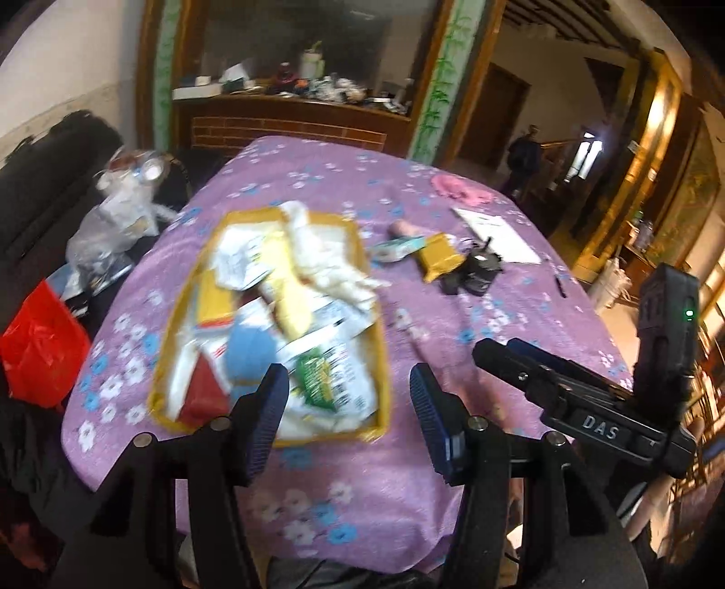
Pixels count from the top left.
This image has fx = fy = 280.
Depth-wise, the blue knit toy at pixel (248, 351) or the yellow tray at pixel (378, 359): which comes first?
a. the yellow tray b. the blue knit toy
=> b. the blue knit toy
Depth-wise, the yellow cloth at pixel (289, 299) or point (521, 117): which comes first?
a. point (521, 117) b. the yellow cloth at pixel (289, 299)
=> b. the yellow cloth at pixel (289, 299)
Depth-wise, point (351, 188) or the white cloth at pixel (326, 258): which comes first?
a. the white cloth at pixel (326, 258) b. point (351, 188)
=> a. the white cloth at pixel (326, 258)
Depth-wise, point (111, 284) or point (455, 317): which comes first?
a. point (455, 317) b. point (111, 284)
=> a. point (455, 317)
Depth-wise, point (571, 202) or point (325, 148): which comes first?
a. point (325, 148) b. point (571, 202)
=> a. point (325, 148)
